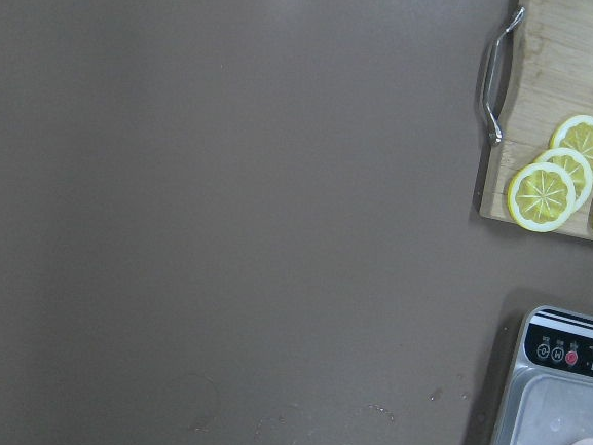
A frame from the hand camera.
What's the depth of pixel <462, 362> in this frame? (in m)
0.416

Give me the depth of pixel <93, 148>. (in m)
0.344

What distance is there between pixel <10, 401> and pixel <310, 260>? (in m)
0.242

